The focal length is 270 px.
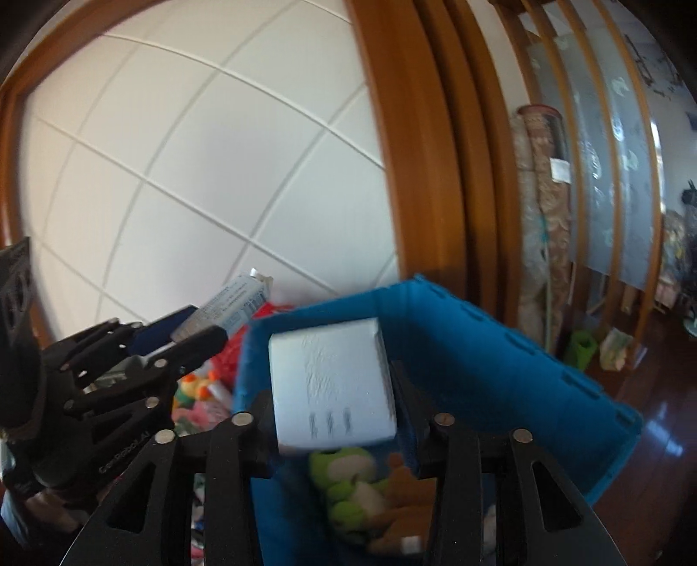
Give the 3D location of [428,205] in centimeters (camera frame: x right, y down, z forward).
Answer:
(23.1, -25.0, 68.4)

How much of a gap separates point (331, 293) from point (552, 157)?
0.953 m

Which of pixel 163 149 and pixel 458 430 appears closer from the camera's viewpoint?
pixel 458 430

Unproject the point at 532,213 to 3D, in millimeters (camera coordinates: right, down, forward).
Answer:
(662, -294, 743)

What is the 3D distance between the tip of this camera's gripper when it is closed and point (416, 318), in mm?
506

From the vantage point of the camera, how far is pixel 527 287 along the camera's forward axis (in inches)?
31.20

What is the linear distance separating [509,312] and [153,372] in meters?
0.969

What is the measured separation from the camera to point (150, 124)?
0.517 m

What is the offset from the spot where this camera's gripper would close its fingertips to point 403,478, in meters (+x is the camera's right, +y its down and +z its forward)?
(0.083, 0.223, 0.184)

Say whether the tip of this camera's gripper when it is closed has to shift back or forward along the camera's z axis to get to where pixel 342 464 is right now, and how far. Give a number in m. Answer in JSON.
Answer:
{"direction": "forward", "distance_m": 0.253}

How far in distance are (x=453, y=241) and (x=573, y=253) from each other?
60.8cm

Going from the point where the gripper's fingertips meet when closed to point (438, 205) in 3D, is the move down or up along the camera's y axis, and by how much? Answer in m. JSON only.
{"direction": "up", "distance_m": 0.281}

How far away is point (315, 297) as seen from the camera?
2.711 ft

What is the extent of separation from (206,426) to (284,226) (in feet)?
1.911

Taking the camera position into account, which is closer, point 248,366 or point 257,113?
point 248,366

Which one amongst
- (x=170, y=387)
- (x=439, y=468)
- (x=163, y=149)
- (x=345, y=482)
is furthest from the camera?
(x=163, y=149)

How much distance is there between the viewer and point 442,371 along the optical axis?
532mm

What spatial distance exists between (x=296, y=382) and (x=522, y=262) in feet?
3.078

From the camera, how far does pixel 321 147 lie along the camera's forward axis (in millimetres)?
680

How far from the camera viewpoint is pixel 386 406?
8.5 centimetres

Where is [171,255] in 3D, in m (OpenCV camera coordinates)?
(-0.517, -0.122, 0.674)

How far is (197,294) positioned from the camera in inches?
28.83

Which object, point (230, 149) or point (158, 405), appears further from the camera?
point (230, 149)

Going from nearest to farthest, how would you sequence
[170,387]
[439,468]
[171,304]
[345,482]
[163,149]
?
[439,468], [170,387], [345,482], [163,149], [171,304]

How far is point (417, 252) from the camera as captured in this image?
725 mm

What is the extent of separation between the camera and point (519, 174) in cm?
72.5

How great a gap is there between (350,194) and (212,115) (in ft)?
1.585
